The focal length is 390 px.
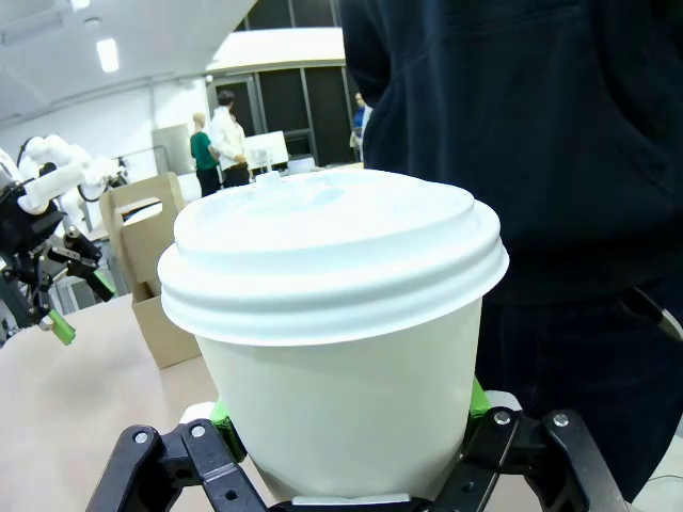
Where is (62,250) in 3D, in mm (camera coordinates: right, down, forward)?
(-334, -17, 381)

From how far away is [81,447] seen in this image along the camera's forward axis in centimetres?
30.1

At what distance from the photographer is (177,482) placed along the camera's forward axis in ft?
0.313

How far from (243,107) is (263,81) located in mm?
584

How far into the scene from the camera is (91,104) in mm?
4864

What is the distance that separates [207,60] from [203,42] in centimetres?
97.7

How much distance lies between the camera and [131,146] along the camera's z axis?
5353 millimetres

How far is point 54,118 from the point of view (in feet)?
15.134

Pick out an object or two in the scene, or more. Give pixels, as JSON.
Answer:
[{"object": "cup", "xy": [331, 320]}]

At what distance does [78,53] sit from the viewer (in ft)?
9.803

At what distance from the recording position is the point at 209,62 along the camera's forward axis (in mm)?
5098

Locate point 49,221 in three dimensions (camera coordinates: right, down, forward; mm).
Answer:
(-324, -48, 344)

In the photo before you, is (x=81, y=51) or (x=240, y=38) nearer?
(x=81, y=51)

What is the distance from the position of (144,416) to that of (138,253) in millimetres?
229

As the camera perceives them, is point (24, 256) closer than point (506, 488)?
No

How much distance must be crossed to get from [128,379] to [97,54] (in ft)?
14.877

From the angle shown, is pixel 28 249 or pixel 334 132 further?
pixel 334 132

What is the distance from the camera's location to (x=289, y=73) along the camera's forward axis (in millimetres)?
6317
